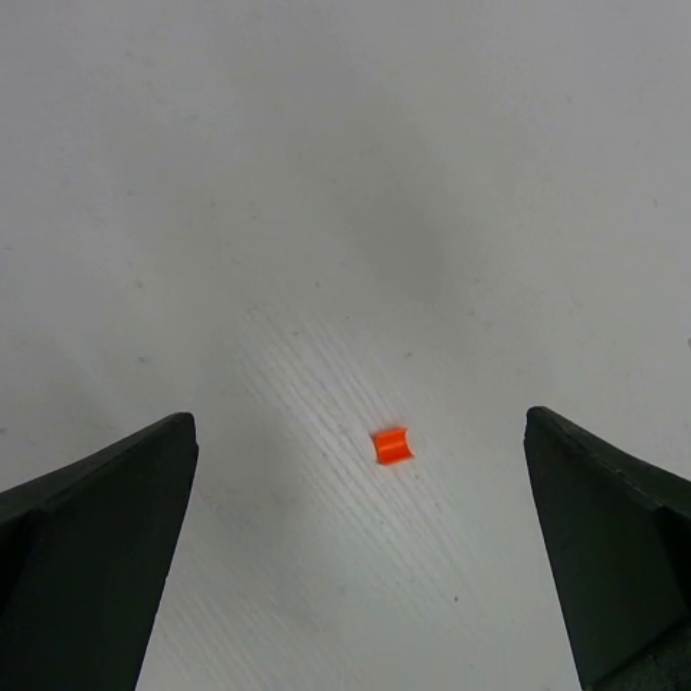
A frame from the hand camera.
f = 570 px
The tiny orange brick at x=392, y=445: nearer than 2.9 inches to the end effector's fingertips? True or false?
false
